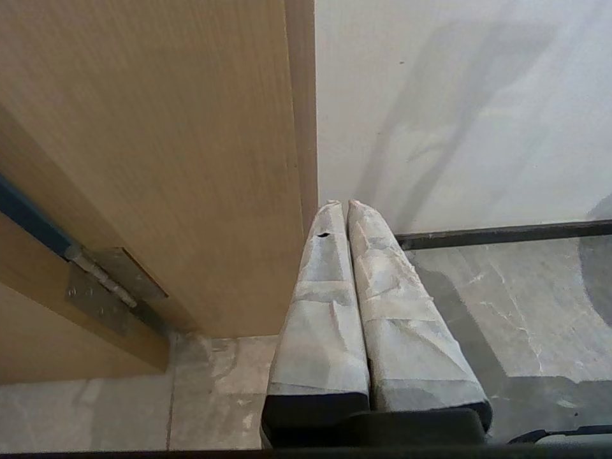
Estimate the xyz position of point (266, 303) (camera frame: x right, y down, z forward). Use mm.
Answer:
(-56, 106, 593)

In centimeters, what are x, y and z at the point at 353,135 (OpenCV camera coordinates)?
(6.1, -12.1, 54.0)

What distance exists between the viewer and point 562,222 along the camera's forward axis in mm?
796

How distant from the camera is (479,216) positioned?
2.465 ft

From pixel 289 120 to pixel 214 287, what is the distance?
11.99 inches

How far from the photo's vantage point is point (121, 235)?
41.1 cm

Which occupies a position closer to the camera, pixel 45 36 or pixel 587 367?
pixel 45 36

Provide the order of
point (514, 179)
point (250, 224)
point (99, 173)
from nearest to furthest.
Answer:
point (99, 173)
point (250, 224)
point (514, 179)

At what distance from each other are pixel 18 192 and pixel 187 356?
0.43 meters

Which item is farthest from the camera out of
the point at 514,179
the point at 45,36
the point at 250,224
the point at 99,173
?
the point at 514,179

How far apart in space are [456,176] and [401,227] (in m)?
0.16

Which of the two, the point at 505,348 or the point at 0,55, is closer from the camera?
the point at 0,55

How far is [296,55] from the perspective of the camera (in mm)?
249

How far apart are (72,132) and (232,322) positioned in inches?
16.98

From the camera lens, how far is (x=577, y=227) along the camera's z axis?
80.7 cm

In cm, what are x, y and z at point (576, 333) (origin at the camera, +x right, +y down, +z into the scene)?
(48.2, 18.6, 73.1)

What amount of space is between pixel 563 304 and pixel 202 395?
2.182 ft

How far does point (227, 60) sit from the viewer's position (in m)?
0.24

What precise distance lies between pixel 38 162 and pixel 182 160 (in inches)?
4.44

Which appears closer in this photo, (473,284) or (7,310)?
(7,310)

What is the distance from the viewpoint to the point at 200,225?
1.317 ft

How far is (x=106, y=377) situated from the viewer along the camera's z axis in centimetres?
68.3

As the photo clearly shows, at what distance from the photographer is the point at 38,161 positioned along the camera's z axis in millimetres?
320
